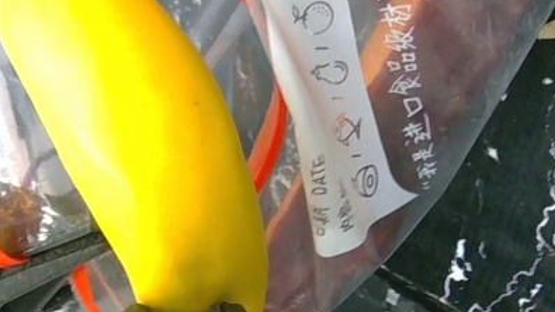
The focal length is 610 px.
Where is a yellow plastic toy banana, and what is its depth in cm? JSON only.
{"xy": [122, 90], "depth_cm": 12.1}
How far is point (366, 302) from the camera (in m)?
0.406
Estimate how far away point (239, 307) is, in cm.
13.7
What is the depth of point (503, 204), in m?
0.303
